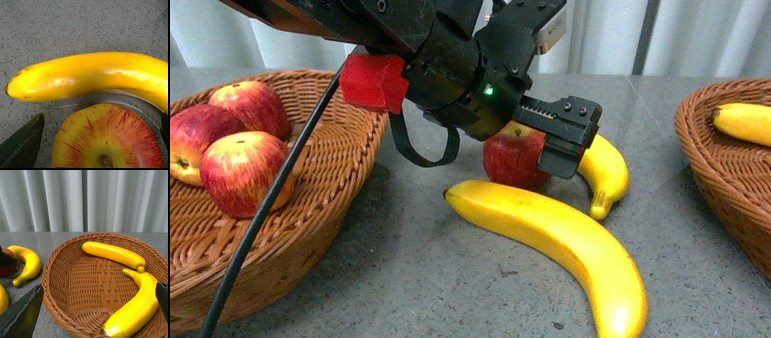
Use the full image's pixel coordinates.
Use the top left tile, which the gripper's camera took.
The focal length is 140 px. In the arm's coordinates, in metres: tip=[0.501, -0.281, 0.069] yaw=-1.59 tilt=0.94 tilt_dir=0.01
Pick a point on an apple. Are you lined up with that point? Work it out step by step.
Apple: at (107, 140)
Spot straight below the gripper: (99, 115)
Offset right in the picture ≈ 0.002 m
Offset up in the picture ≈ -0.018 m
Picture right, in the arm's axes = (cos(yaw), sin(yaw)) = (cos(-1.59), sin(-1.59)) = (-0.019, -1.000)
Picture up, in the arm's axes = (-sin(yaw), cos(yaw)) = (1.000, -0.019)
Move = offset right * picture right + offset up * picture up = 0.002 * (-0.019, -1.000) + (-0.018) * (1.000, -0.019) = (-0.018, -0.002) m
Target = tip + move = (0.501, -0.281) + (-0.018, -0.002) = (0.483, -0.283) m
Distance to move = sqrt((-0.018)^2 + (-0.002)^2) = 0.018 m
Lined up (within 0.02 m)? 0.018 < 0.02, so yes
